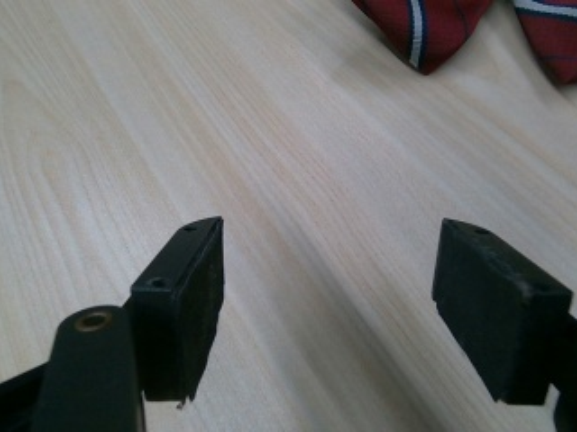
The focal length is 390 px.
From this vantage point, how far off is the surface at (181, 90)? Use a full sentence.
The camera's distance to the surface at (181, 90) comes out to 17.2 centimeters.
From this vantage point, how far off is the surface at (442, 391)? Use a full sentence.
The camera's distance to the surface at (442, 391) comes out to 12.0 centimeters.
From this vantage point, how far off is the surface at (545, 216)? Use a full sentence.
The camera's distance to the surface at (545, 216) comes out to 13.2 centimeters.
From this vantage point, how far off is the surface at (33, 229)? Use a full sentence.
The camera's distance to the surface at (33, 229) comes out to 16.1 centimeters.
